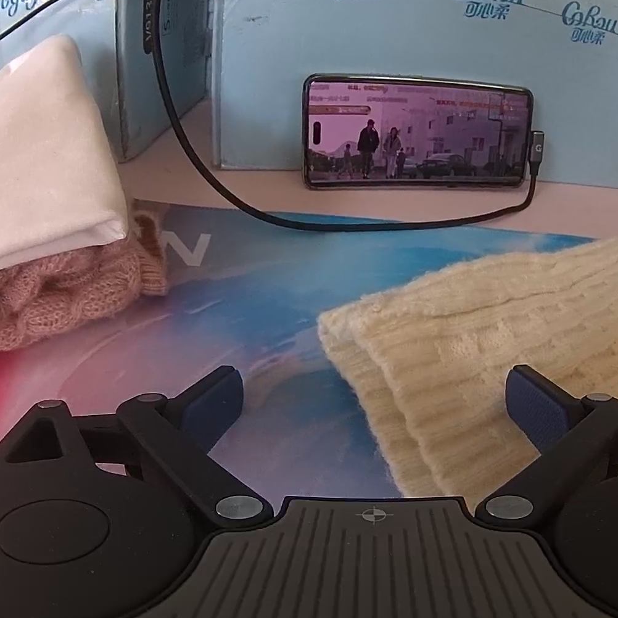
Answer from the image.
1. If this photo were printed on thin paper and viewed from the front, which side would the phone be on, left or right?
right
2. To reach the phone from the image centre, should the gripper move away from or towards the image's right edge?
towards
